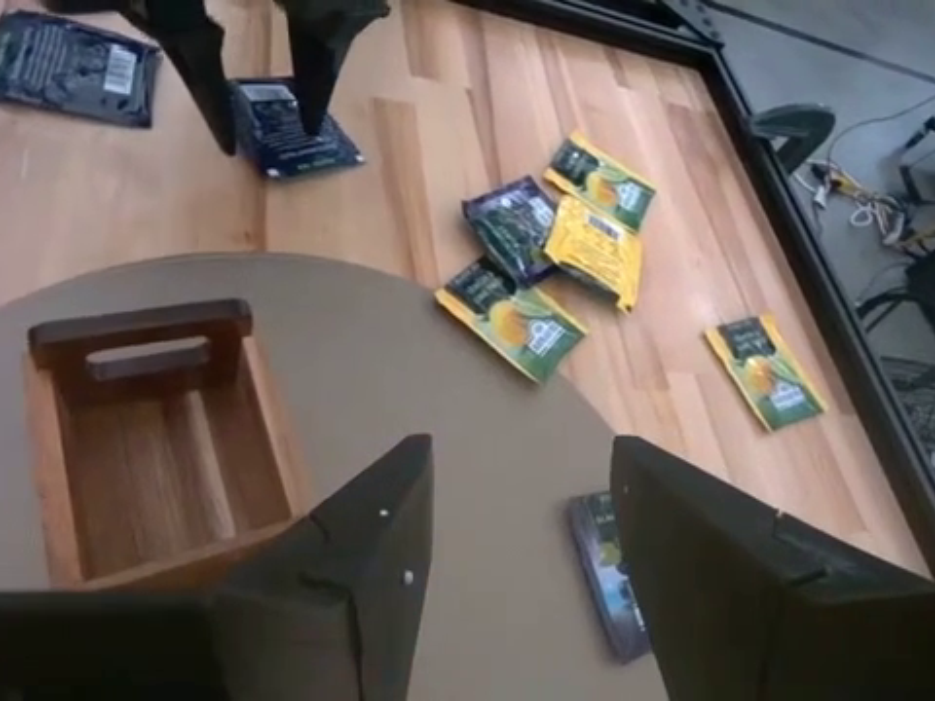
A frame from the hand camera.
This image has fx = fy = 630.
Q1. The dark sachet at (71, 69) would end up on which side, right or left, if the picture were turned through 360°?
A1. left

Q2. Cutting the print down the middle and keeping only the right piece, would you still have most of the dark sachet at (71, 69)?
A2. no

